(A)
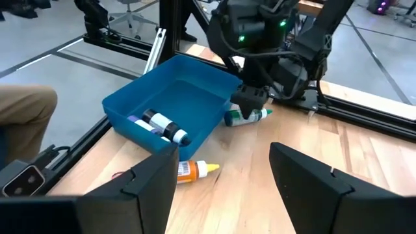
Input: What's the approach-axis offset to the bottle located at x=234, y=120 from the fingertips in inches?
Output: About 12.7 inches
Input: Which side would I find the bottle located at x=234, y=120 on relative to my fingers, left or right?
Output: Right
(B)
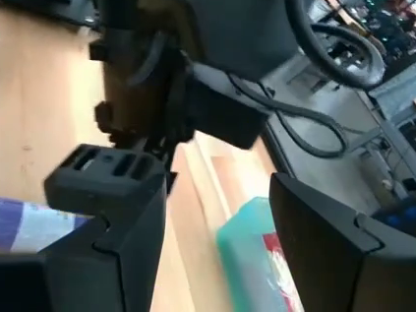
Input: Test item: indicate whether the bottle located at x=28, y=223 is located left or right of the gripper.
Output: Left
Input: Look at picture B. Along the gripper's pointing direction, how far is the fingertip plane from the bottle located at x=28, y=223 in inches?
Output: About 3.6 inches
